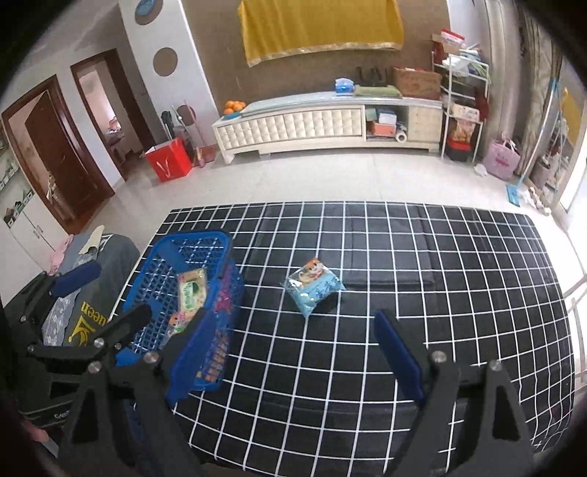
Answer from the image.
Query: Could you figure out which of the spot at pixel column 317, row 351 and the spot at pixel column 373, row 174 is farther away?
Result: The spot at pixel column 373, row 174
Query: Could you figure out which of the spot at pixel column 302, row 250 and the spot at pixel column 324, row 90 is farther away?
Result: The spot at pixel column 324, row 90
Query: Could you figure out which of the spot at pixel column 307, row 311 and the spot at pixel column 196, row 328 is farther away?
Result: The spot at pixel column 307, row 311
Query: how about the spot at pixel column 332, row 79, is it farther than 80cm from the camera
Result: Yep
Query: Judging from the image, how far is the spot at pixel column 307, row 311 from the spot at pixel column 196, row 328? A rough figure will do.
Result: 26cm
Query: What distance is there between the spot at pixel column 373, row 174 and the spot at pixel column 324, row 90? A rough figure will do.
Result: 81cm
